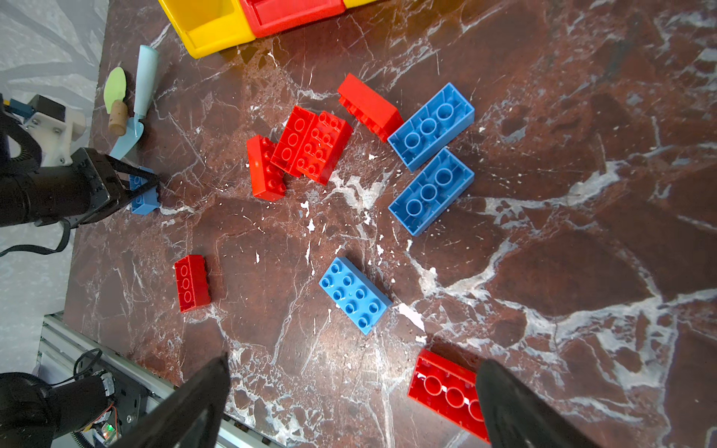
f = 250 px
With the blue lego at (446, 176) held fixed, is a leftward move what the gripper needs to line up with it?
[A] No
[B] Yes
A
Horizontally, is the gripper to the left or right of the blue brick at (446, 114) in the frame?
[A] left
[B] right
A
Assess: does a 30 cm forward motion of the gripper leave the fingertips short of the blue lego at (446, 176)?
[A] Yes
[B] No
B
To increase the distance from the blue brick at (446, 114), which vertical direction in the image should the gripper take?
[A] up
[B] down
B
